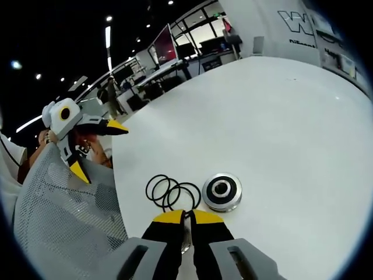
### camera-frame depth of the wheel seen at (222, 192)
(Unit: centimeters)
11.6

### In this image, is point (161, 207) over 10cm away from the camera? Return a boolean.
true

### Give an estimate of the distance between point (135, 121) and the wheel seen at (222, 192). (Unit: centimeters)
41.0

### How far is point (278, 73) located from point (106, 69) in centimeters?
488.8

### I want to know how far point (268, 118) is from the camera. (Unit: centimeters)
18.4

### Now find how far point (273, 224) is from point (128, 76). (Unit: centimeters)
339.3

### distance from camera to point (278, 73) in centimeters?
31.6

